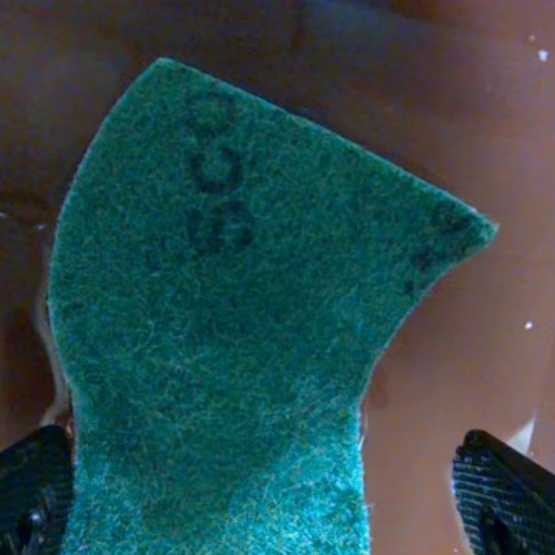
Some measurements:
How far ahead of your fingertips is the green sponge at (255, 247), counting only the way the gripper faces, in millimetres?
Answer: 5 mm.
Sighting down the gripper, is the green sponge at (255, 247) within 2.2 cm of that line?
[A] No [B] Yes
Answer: [A] No
